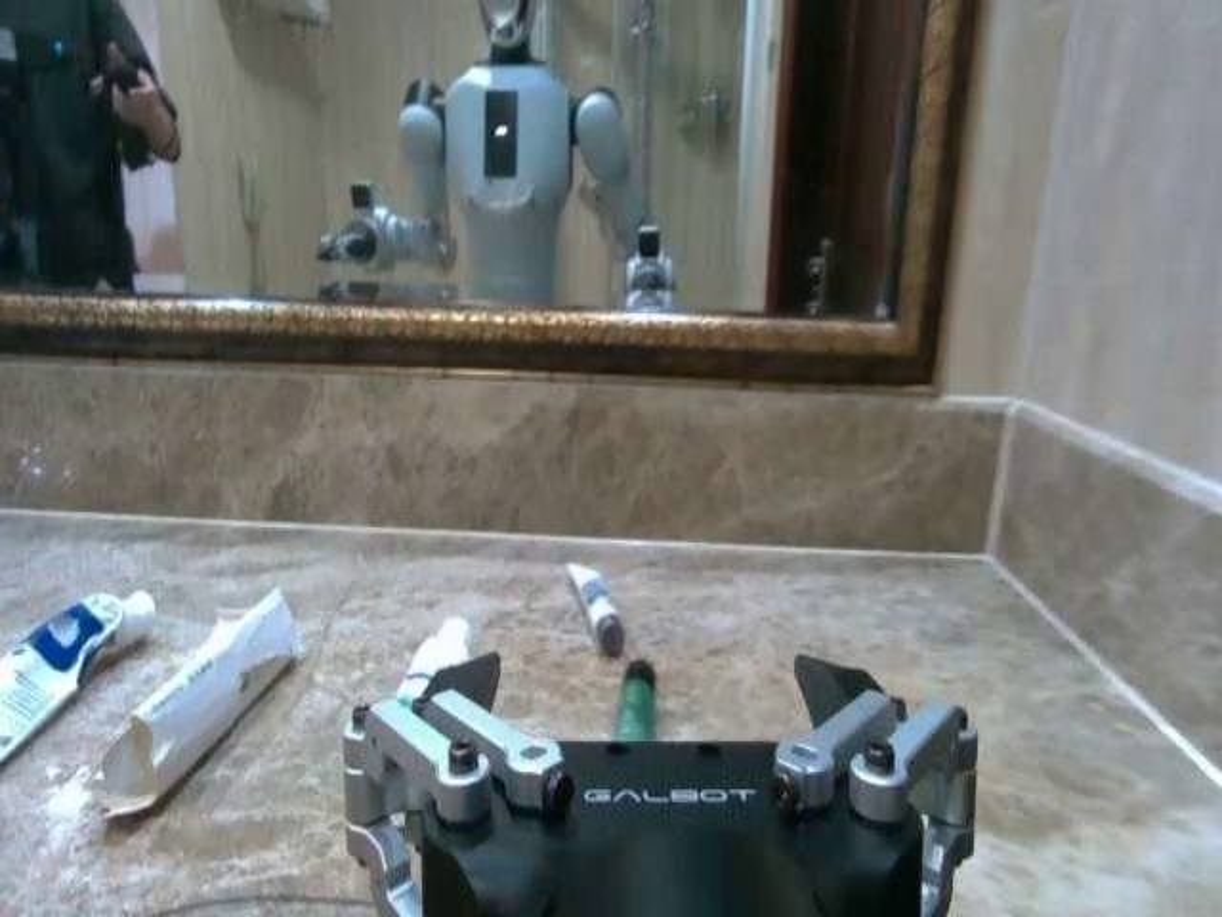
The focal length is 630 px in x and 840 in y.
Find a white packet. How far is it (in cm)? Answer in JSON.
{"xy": [252, 648], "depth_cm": 41.5}
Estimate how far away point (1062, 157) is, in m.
0.546
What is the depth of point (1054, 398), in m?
0.562
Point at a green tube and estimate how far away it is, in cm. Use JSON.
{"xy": [638, 698], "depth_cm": 39.7}
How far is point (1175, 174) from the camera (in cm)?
44.1
